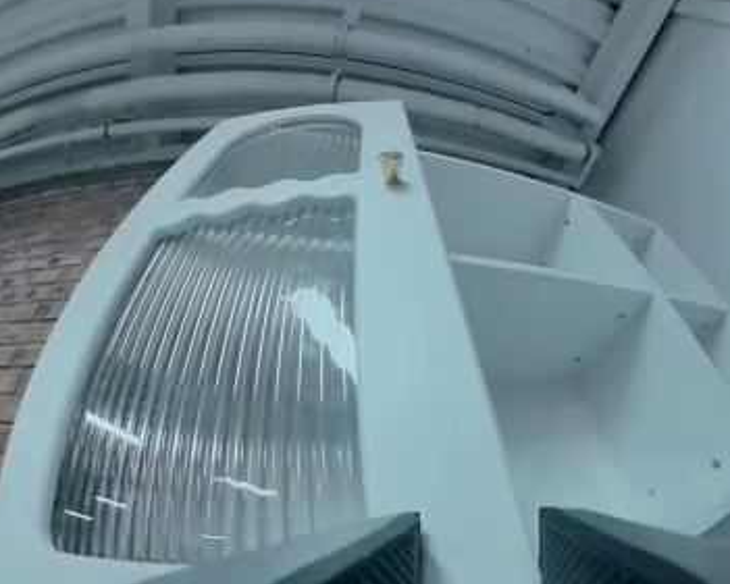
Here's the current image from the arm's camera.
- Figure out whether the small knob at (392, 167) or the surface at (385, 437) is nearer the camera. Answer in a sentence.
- The surface at (385, 437) is closer.
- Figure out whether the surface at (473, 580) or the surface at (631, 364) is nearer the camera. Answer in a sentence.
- The surface at (473, 580) is closer.
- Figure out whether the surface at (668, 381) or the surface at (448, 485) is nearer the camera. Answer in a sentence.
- The surface at (448, 485) is closer.
